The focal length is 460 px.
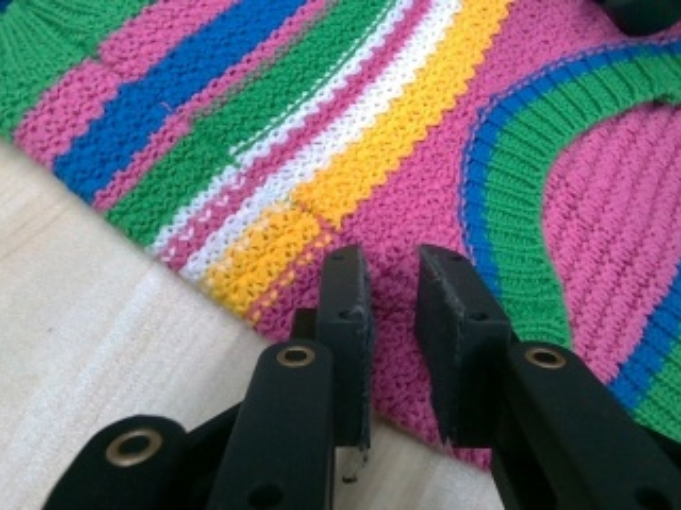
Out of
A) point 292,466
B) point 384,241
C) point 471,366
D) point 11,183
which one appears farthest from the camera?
point 11,183

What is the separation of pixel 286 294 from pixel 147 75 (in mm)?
62

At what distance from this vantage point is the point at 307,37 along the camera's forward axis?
0.124 meters

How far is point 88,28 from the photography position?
112 millimetres

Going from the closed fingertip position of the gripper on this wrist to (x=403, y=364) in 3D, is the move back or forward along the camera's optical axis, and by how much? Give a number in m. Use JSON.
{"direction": "back", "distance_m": 0.021}

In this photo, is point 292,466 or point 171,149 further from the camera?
point 171,149

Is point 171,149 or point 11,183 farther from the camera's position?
point 11,183

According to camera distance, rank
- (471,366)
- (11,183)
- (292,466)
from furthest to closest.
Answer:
(11,183) > (471,366) > (292,466)

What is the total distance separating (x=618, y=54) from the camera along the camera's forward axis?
13.0cm

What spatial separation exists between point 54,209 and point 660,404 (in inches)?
5.83

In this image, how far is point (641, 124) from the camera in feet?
0.409

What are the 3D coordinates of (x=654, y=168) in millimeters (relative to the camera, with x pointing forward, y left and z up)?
(117, -82, 22)

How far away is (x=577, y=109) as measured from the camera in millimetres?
120

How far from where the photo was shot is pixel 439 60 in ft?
0.410

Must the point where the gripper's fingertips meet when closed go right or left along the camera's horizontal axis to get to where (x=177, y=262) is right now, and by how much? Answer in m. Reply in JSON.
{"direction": "left", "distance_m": 0.047}

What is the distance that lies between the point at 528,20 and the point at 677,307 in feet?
0.298

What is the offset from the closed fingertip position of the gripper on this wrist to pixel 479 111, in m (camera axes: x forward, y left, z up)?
(0.005, -0.024, 0.045)

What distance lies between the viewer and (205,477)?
0.061m

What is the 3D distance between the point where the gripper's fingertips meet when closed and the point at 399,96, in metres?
0.049

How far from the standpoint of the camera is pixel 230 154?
0.335 feet

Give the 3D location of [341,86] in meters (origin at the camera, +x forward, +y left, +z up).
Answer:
(0.118, 0.000, 0.043)

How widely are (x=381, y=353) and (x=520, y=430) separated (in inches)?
1.28

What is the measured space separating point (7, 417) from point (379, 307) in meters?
0.086

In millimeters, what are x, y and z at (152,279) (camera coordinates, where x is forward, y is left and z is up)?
(113, 45, -6)

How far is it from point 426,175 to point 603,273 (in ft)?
0.149

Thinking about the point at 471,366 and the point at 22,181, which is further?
the point at 22,181

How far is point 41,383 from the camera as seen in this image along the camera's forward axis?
10.6 centimetres
